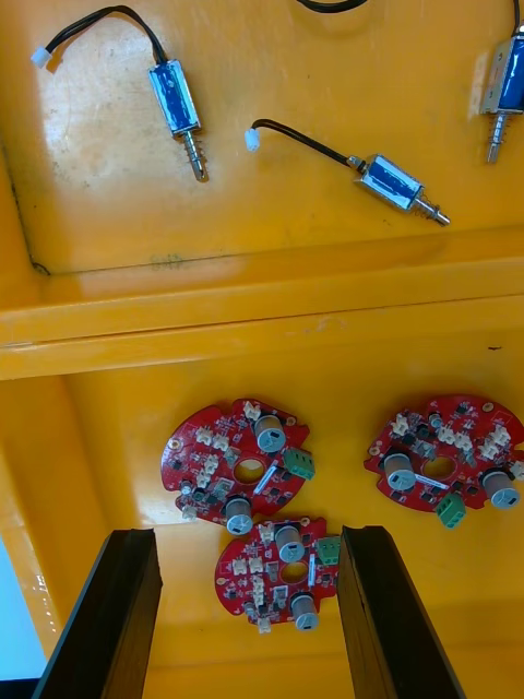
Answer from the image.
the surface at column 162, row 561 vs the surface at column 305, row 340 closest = the surface at column 305, row 340
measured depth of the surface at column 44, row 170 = 220 mm
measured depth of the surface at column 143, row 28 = 200 mm
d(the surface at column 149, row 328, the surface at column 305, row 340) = 65 mm
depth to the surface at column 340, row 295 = 174 mm
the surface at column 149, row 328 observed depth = 179 mm
